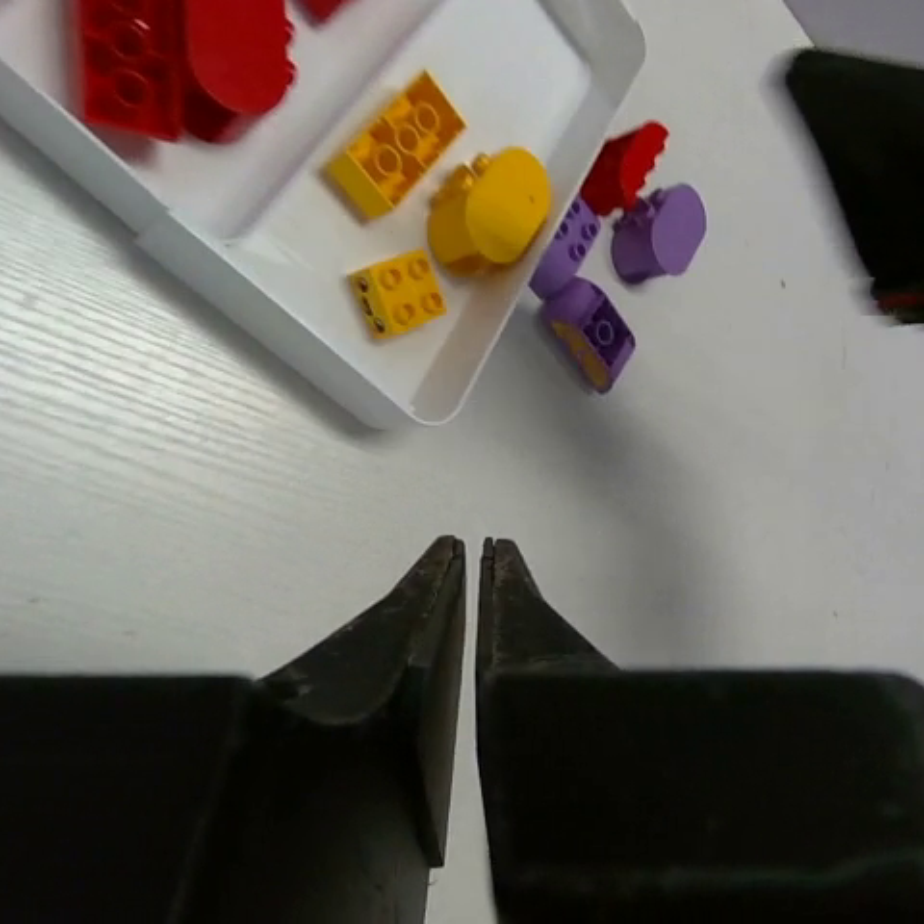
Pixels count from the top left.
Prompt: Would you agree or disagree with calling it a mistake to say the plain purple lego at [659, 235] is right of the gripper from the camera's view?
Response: disagree

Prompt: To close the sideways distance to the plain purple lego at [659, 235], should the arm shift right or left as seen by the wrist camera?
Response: right

